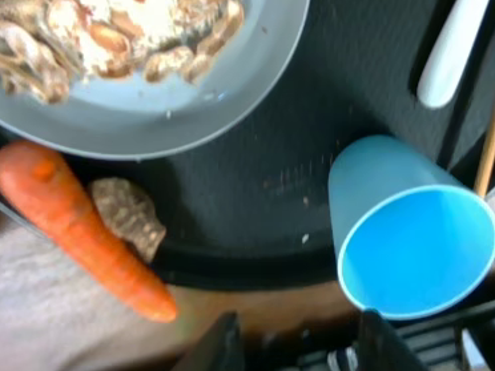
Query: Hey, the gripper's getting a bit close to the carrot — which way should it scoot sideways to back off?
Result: Right
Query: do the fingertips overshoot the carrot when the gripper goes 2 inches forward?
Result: No
